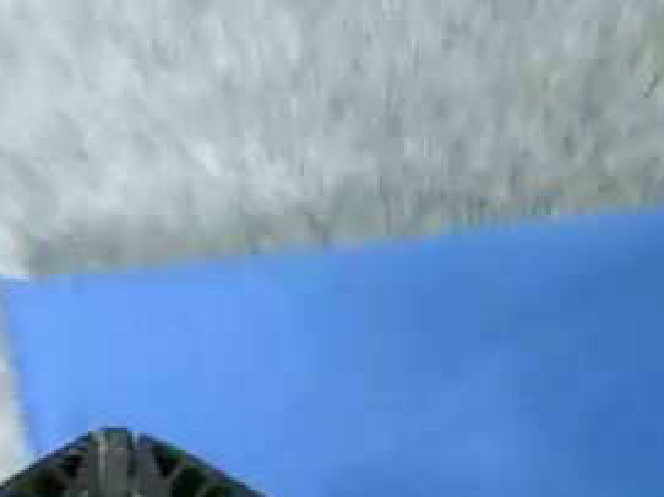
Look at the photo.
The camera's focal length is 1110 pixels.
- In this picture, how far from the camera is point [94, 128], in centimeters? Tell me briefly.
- Relative to the camera, point [94, 128] sits at a depth of 19.9 cm.
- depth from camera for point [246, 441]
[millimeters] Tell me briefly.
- Seen from the camera, point [246, 441] lies at a depth of 194 mm.
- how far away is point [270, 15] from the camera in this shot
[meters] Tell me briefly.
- The camera sees point [270, 15] at a depth of 0.200 m.
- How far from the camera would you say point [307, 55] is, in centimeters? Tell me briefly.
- The camera sees point [307, 55] at a depth of 20.1 cm.
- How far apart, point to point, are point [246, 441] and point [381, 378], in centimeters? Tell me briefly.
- In the real scene, point [246, 441] and point [381, 378] are separated by 2.6 cm, point to point.
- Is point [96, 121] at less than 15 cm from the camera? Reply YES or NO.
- NO
